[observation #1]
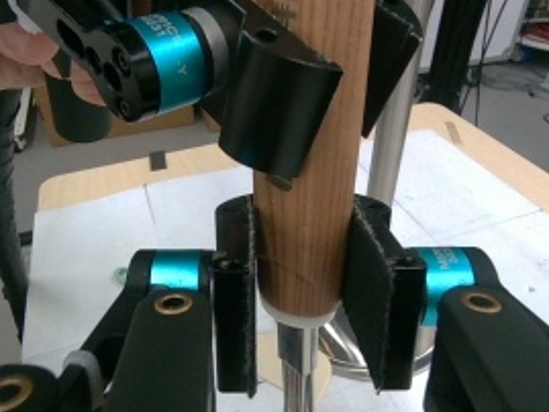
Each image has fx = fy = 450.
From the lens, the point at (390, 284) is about 7.6 cm away.
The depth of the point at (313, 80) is 9.2 cm.
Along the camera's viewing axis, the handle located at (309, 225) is 9.0 cm out.
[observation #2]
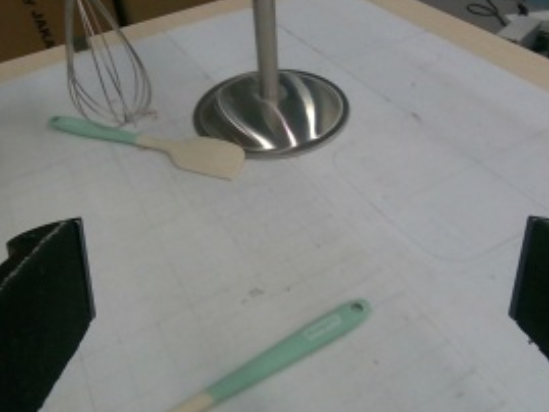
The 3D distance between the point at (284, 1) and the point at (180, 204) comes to 39.9 cm.
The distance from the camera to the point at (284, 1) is 61.3 cm.
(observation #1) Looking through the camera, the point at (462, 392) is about 6.8 cm away.
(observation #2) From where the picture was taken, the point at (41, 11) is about 160.3 cm away.
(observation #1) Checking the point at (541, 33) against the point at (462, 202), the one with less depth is the point at (462, 202).
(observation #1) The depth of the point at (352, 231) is 9.7 cm.
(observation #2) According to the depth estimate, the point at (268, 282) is 28.8 cm from the camera.
